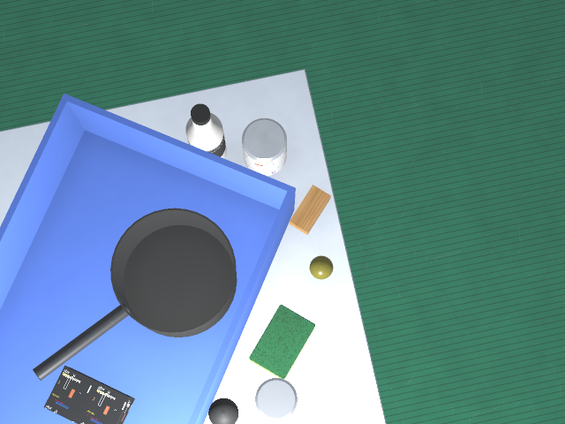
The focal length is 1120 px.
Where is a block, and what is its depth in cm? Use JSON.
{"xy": [310, 209], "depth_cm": 190.4}
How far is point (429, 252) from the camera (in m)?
2.73
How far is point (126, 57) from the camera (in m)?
2.83
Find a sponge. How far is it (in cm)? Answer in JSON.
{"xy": [282, 342], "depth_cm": 185.2}
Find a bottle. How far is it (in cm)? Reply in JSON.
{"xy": [206, 131], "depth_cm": 176.9}
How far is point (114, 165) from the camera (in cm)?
194.1
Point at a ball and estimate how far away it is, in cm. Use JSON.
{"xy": [223, 412], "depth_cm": 181.1}
